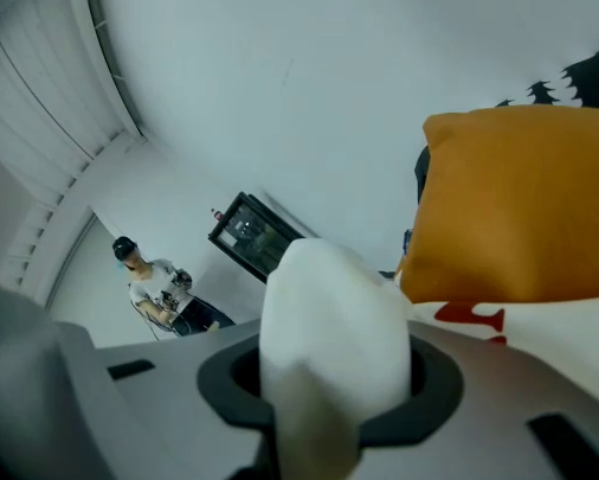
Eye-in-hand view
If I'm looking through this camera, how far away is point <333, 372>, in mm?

67mm

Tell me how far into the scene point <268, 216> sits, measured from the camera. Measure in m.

0.991m

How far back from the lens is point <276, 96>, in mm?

415mm

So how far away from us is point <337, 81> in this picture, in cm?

29.1cm

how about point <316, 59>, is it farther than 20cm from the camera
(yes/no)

yes

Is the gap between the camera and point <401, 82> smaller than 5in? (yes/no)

no

